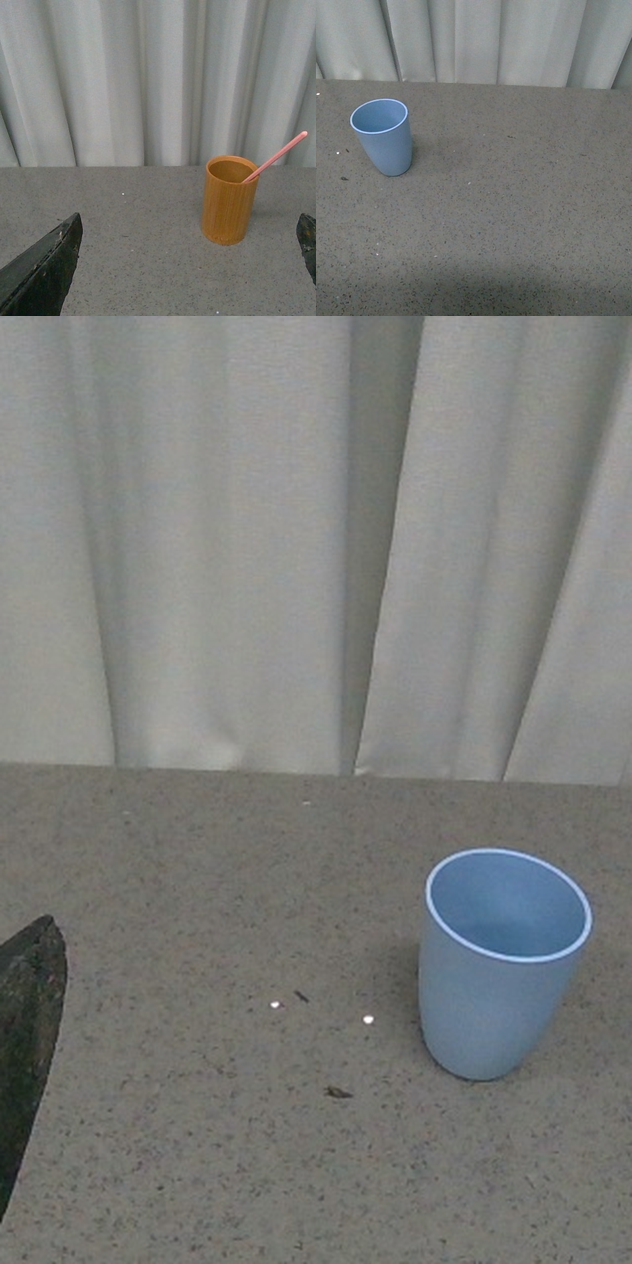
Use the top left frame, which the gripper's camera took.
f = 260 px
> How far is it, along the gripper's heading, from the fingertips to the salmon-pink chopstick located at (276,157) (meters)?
~0.235 m
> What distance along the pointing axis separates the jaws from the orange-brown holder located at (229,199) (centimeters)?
~23.2 cm
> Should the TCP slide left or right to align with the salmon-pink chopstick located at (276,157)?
Right
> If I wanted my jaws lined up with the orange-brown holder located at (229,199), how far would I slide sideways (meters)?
0.090 m right
